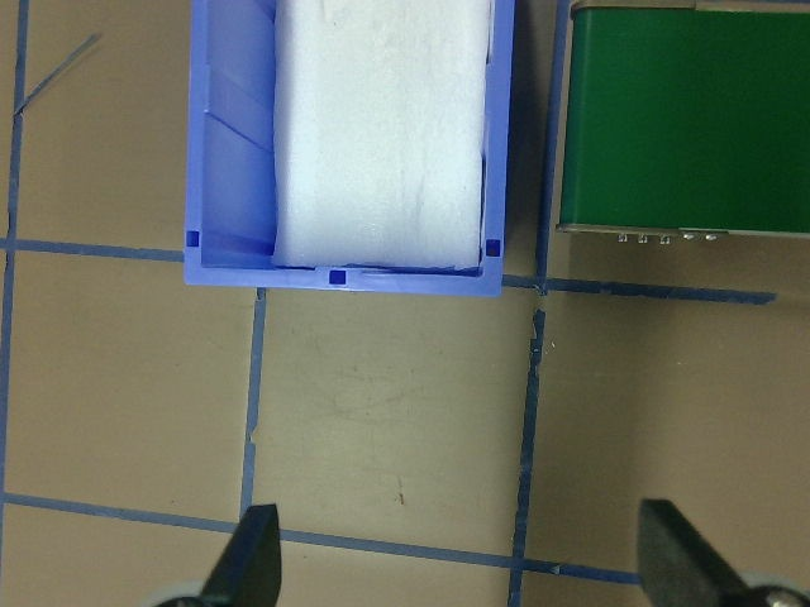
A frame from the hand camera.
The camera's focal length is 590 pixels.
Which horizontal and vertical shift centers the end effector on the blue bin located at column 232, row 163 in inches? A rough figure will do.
left by 5, then up by 5

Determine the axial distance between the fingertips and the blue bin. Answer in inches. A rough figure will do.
10

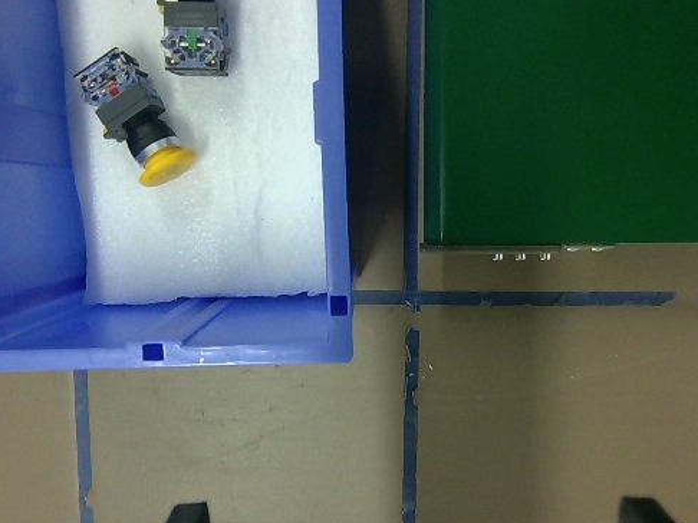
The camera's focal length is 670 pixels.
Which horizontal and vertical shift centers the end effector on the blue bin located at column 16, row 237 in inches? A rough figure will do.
left by 8, then up by 2

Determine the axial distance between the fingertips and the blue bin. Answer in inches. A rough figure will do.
9

